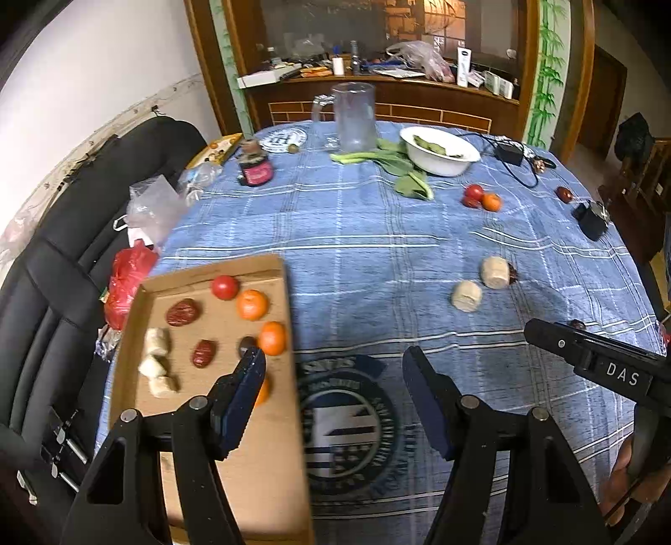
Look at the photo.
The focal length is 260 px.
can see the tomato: yes
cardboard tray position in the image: (269, 461)
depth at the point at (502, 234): 31.2 cm
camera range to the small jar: 41.1 cm
